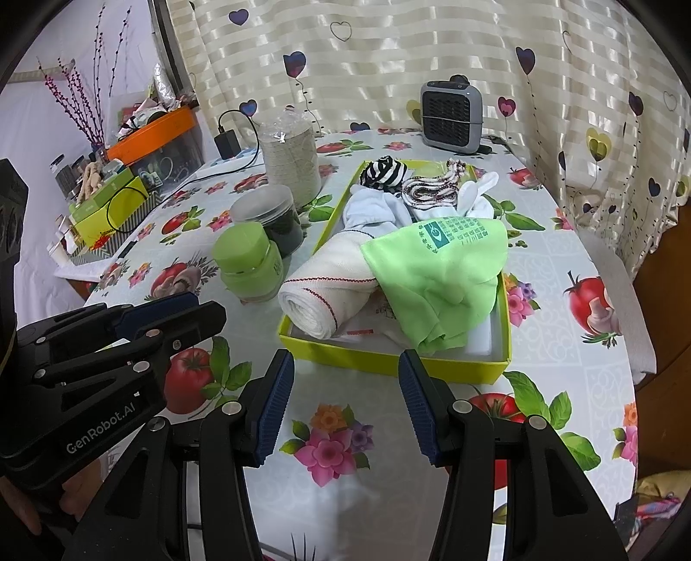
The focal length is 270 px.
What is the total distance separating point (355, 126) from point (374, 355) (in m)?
0.590

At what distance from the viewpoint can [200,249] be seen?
0.333 metres

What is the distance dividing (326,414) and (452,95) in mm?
481

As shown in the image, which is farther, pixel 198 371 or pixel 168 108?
pixel 168 108

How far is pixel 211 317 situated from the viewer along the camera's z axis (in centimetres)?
13.2

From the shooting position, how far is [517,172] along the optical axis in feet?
1.103

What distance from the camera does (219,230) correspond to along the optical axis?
355mm

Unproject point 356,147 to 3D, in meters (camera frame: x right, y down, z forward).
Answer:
(0.026, -0.288, 0.486)

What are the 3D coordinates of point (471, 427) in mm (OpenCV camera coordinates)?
(39, 42, 66)

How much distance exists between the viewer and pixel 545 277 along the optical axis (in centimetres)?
20.0

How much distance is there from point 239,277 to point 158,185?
63.7 cm

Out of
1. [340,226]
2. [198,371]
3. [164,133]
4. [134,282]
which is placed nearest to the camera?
[198,371]

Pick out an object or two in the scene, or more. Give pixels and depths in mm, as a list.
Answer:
- yellow-green tray (389, 362): 161 mm
- black-and-white striped sock (385, 170): 237 mm
- patterned cloth (428, 190): 215 mm
- light green cloth (441, 276): 158 mm
- green-lidded jar (246, 263): 207 mm
- rolled white towel (324, 293): 154 mm

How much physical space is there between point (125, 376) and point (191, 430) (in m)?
0.030

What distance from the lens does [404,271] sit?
0.166m

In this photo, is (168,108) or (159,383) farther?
(168,108)

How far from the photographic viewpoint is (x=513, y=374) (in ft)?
0.504

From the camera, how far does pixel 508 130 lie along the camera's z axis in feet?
1.481
